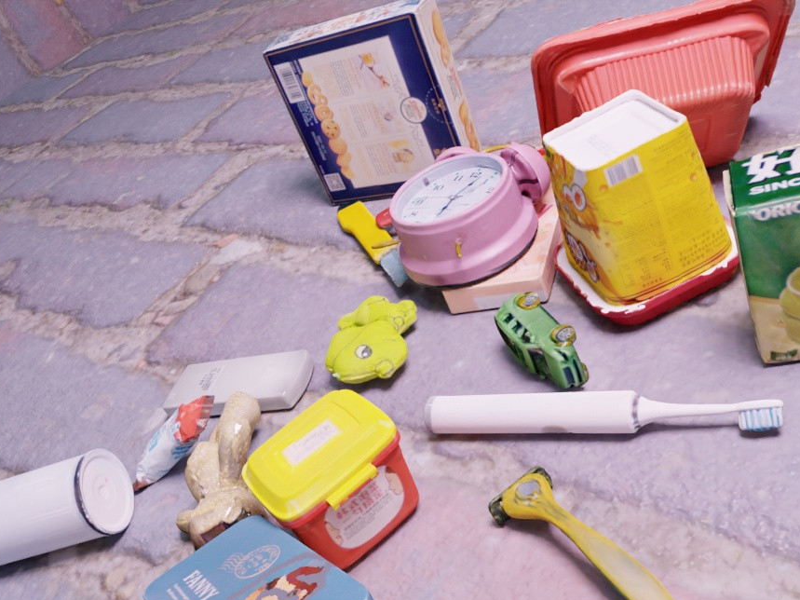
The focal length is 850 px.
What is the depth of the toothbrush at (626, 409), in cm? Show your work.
Opposite edges: (425, 411), (782, 411)
True size across the view ≈ 22.3 cm
Size in pixels = 782 - 425 = 357 px
Depth = focal length * true size / size in pixels = 850 * 22.3 / 357 = 53.1 cm
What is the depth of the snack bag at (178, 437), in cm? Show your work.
Opposite edges: (213, 398), (133, 485)
True size across the view ≈ 9.4 cm
Size in pixels = sqrt((213 - 133)^2 + (485 - 398)^2) = 118 px
Depth = focal length * true size / size in pixels = 850 * 9.4 / 118 = 67.7 cm
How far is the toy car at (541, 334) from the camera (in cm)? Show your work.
Opposite edges: (501, 305), (585, 383)
True size across the view ≈ 7.9 cm
Size in pixels = sqrt((585 - 501)^2 + (383 - 305)^2) = 115 px
Depth = focal length * true size / size in pixels = 850 * 7.9 / 115 = 58.4 cm
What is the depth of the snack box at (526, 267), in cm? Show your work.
Opposite edges: (449, 311), (557, 208)
True size across the view ≈ 12.5 cm
Size in pixels = sqrt((557 - 449)^2 + (311 - 208)^2) = 149 px
Depth = focal length * true size / size in pixels = 850 * 12.5 / 149 = 71.3 cm
